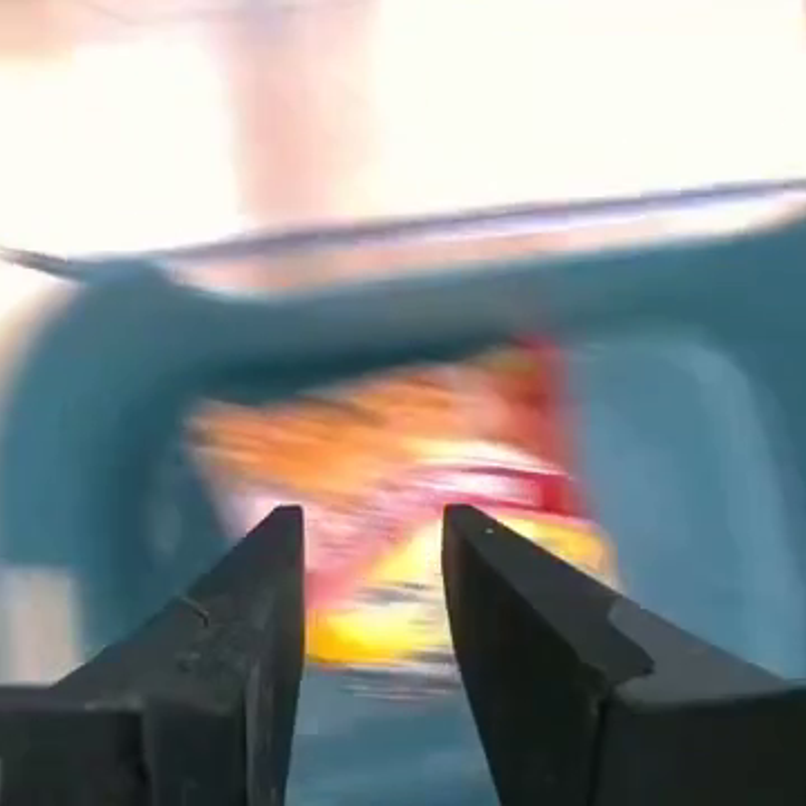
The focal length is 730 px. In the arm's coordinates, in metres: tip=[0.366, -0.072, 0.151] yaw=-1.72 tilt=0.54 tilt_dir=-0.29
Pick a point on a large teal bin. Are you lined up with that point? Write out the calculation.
Large teal bin: pixel (802, 354)
Going straight down, the gripper lands at: (309, 532)
Offset right in the picture ≈ 0.173 m
Offset up in the picture ≈ 0.062 m
Picture right, in the arm's axes = (cos(yaw), sin(yaw)) = (cos(-1.72), sin(-1.72)) = (-0.149, -0.989)
Picture up, in the arm's axes = (-sin(yaw), cos(yaw)) = (0.989, -0.149)
Move = offset right × picture right + offset up × picture up = 0.173 × (-0.149, -0.989) + 0.062 × (0.989, -0.149) = (0.036, -0.180) m
Target = tip + move = (0.366, -0.072) + (0.036, -0.180) = (0.402, -0.252) m
Distance to move = √(0.036² + (-0.180)²) = 0.184 m
Lined up (within 0.02 m)? 0.184 ≥ 0.02, so no
